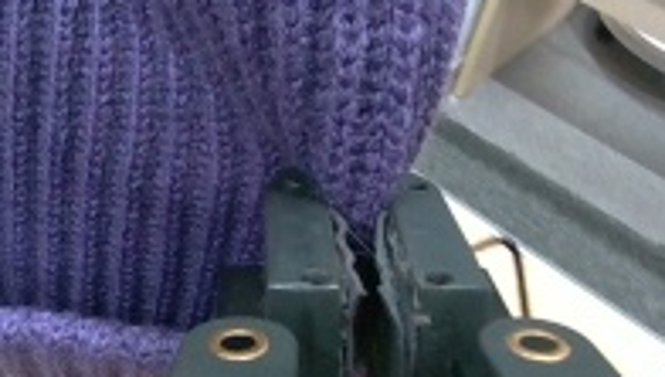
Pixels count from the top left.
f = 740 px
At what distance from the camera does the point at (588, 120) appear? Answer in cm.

Its depth is about 169.5 centimeters.

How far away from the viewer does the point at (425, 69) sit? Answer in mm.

95 millimeters, roughly.

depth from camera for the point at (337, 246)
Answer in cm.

It's about 8.9 centimeters away.

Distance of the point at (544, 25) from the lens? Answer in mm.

Depth: 1911 millimeters.

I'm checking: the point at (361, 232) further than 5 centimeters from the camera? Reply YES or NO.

YES

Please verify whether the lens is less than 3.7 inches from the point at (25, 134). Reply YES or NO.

NO

